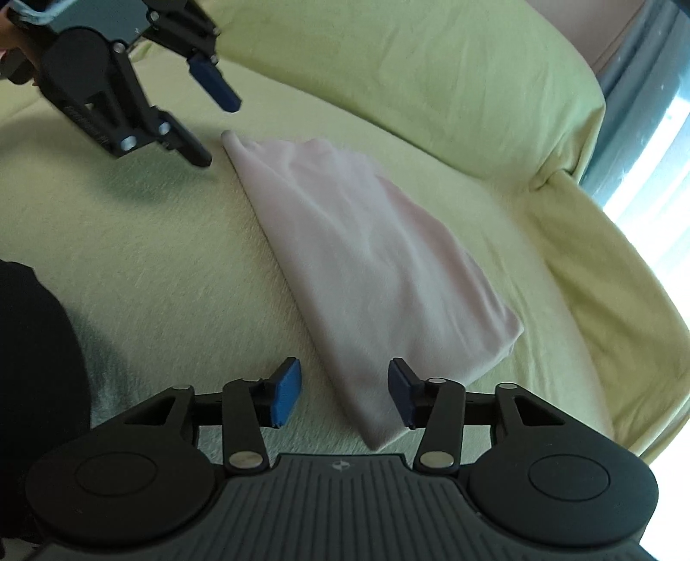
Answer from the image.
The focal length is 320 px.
i need the depth for the point at (491, 73) 0.438 m
Can you tell how far the point at (425, 336) is from the camera? 0.181 m
Give an estimate of the distance between the point at (591, 252) and the point at (491, 73). 0.372 m
